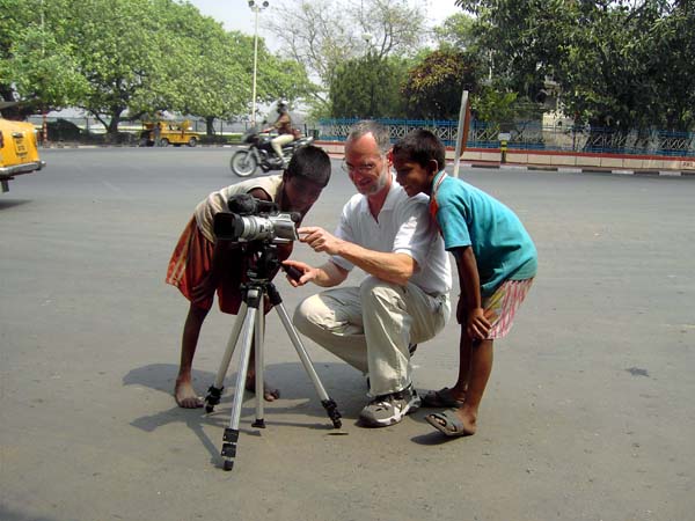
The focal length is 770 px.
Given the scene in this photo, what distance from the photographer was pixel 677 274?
721 cm

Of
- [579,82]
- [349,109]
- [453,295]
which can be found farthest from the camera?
[349,109]

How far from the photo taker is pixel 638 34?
2466cm

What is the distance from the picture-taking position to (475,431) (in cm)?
358

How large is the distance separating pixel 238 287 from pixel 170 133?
40747 millimetres

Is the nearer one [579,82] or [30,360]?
[30,360]

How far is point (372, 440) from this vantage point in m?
3.49

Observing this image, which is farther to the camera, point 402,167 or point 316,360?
point 316,360

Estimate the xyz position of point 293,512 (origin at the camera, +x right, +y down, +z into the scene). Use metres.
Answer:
(-0.19, 0.91, 2.79)

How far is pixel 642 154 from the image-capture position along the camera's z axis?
1032 inches

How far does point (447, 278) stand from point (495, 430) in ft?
2.56

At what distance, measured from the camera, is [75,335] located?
502cm

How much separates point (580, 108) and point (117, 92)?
25926 mm

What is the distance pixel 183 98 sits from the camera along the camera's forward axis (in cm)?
4338

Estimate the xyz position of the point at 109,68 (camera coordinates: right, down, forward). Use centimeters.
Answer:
(-1224, -986, 3972)

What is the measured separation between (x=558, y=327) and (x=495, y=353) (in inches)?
33.5

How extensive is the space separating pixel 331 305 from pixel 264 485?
1098 millimetres

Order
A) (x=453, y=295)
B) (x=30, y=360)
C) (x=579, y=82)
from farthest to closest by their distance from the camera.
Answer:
1. (x=579, y=82)
2. (x=453, y=295)
3. (x=30, y=360)

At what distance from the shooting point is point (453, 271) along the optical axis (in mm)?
7469

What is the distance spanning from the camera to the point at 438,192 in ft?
11.2

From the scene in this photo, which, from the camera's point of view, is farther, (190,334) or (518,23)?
(518,23)

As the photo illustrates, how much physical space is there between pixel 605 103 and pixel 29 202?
63.1 ft

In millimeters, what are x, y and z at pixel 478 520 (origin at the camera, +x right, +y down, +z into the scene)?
(471, 932, 2770)
